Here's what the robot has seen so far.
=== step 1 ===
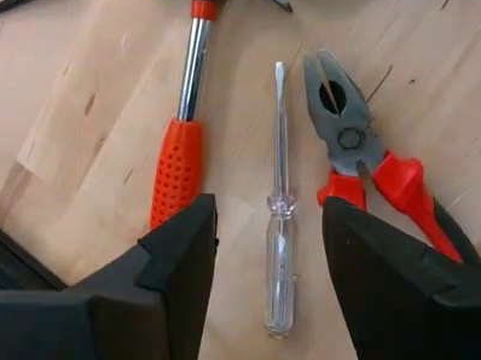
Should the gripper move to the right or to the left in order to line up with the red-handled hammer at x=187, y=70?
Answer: left
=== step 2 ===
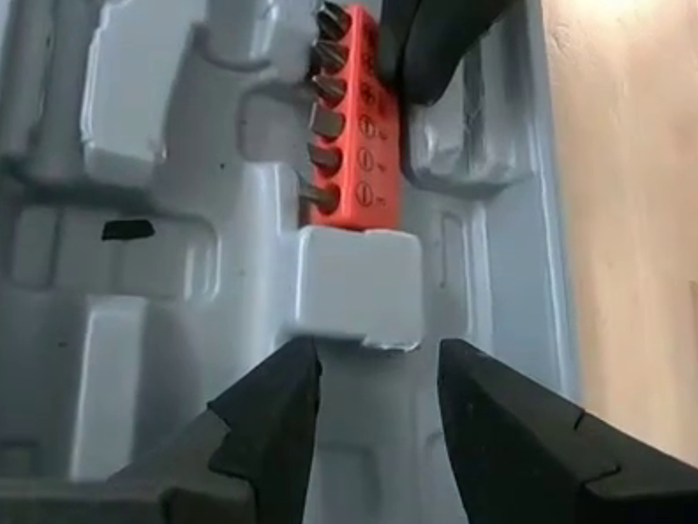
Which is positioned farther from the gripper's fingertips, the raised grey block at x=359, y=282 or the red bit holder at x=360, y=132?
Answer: red bit holder
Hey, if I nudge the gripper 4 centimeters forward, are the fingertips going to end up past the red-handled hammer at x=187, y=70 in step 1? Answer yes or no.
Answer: No
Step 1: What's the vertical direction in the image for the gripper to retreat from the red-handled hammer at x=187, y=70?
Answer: down
